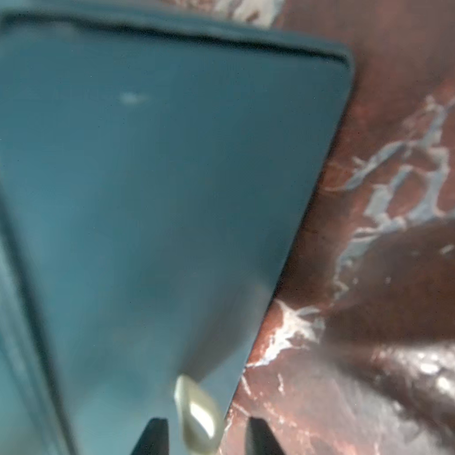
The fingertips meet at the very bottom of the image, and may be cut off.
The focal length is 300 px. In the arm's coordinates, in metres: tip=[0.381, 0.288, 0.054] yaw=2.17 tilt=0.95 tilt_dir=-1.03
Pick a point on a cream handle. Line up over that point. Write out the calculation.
Cream handle: at (197, 416)
Spot straight below the gripper: (206, 433)
Offset right in the picture ≈ -0.002 m
Offset up in the picture ≈ 0.005 m
Picture right, in the arm's axes = (cos(yaw), sin(yaw)) = (cos(2.17), sin(2.17)) = (-0.564, 0.826)
Picture up, in the arm's axes = (-sin(yaw), cos(yaw)) = (-0.826, -0.564)
Move = offset right × picture right + offset up × picture up = -0.002 × (-0.564, 0.826) + 0.005 × (-0.826, -0.564) = (-0.003, -0.004) m
New position = tip + move = (0.381, 0.288) + (-0.003, -0.004) = (0.378, 0.284) m
Length of the move = √((-0.003)² + (-0.004)²) = 0.005 m
Already lined up (within 0.02 m)? 0.005 < 0.02, so yes
